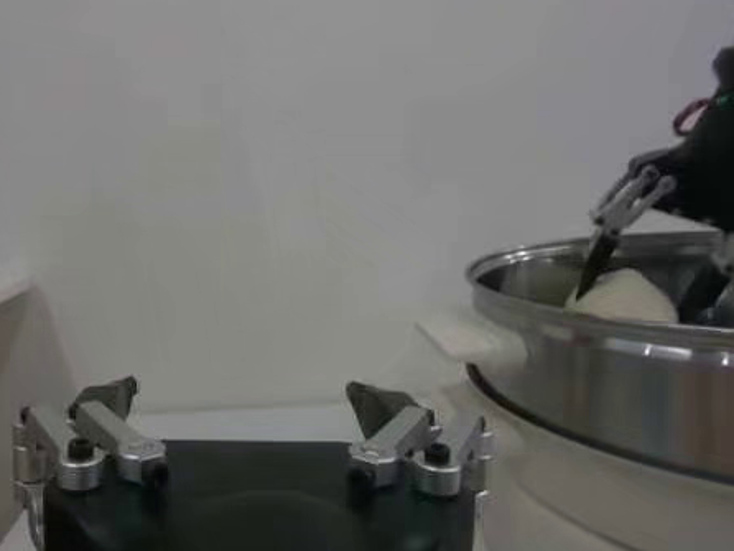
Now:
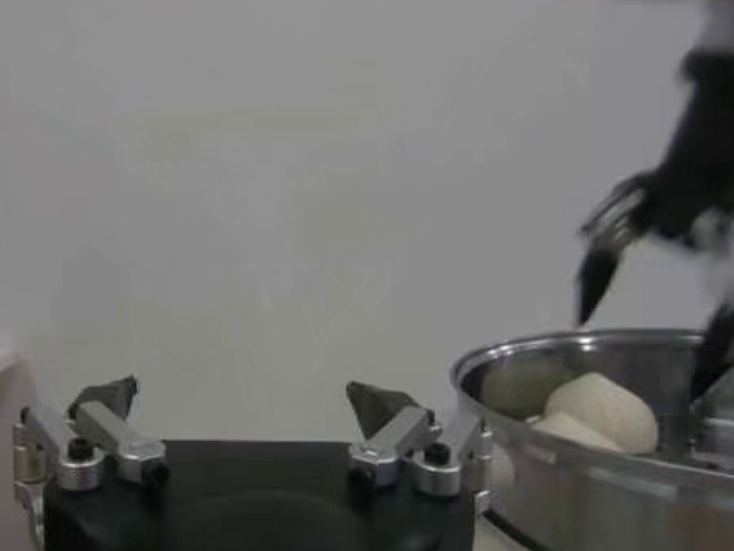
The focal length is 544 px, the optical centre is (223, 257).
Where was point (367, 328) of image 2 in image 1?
[380, 248]
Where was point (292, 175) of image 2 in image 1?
[304, 92]
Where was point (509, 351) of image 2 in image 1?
[525, 256]
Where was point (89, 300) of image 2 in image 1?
[101, 224]
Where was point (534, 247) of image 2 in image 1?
[552, 164]
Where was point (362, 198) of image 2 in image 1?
[377, 115]
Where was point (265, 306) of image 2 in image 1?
[277, 228]
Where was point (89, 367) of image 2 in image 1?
[102, 291]
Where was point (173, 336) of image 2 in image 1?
[185, 259]
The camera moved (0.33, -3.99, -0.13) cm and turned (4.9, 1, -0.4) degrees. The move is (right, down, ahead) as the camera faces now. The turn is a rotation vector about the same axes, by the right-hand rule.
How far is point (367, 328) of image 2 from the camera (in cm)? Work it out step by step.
In image 1: (380, 248)
Lens distortion: small
With the camera's turn undone = (380, 248) rotated by (-4.9, -1, 0.4) degrees = (370, 296)
Disparity in y = 296 − 328 = -32 px
Pixels from centre = 296 − 257 = 39 px
Depth = (focal length × move down − pixels from centre × move ahead) ÷ disparity = (544 × (-3.99) − 39 × (-0.13)) ÷ (-32) = (-2170.56 − (-5.07)) ÷ (-32) = -2165.49 ÷ (-32) = 67.7 cm
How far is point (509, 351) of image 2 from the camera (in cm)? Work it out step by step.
In image 1: (525, 256)
Lens distortion: small
With the camera's turn undone = (525, 256) rotated by (-4.9, -1, 0.4) degrees = (514, 304)
Disparity in y = 304 − 351 = -47 px
Pixels from centre = 304 − 257 = 47 px
Depth = (focal length × move down − pixels from centre × move ahead) ÷ disparity = (544 × (-3.99) − 47 × (-0.13)) ÷ (-47) = (-2170.56 − (-6.11)) ÷ (-47) = -2164.45 ÷ (-47) = 46.1 cm
